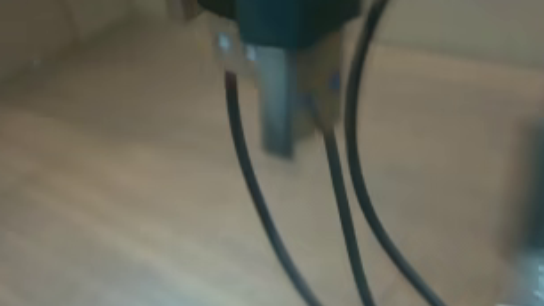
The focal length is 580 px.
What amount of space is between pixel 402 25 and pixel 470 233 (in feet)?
1.004

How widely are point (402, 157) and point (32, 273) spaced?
0.305 metres

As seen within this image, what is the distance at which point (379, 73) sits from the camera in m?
0.597

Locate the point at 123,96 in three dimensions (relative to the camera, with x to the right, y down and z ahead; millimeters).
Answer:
(-168, -62, 654)

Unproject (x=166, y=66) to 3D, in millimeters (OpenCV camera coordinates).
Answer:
(-127, -102, 699)

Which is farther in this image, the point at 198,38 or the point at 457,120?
the point at 198,38

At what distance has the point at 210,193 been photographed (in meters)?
0.476

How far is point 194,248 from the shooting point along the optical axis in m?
0.421

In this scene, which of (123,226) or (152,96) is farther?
(152,96)

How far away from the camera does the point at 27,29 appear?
30.03 inches

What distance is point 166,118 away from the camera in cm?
59.3

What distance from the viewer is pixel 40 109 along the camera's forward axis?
2.182 feet

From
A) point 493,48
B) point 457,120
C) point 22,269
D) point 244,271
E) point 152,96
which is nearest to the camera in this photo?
point 244,271

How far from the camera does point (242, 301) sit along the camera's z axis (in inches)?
14.63

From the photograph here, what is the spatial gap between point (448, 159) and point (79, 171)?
329 mm

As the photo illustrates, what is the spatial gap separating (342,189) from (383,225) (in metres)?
0.052

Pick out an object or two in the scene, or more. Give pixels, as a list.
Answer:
- dark USB plug (287, 59)

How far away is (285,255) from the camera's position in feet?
1.313
